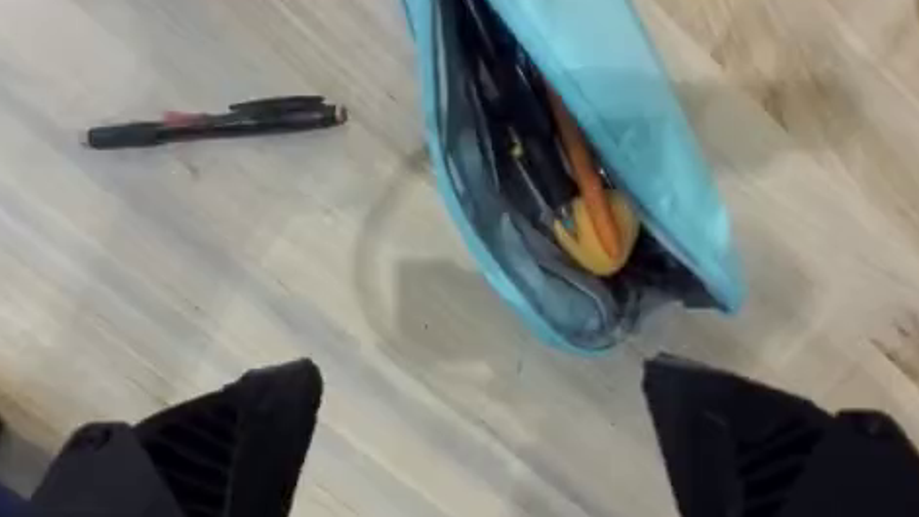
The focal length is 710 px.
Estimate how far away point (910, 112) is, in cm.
34.7
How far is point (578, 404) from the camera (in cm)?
40.5
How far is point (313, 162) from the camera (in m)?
0.369
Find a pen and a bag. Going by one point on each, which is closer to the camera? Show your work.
Pen: pixel (215, 121), depth ≈ 35.7 cm
Bag: pixel (627, 104), depth ≈ 28.2 cm
Compare the depths: 28.2 < 35.7
Closer: bag
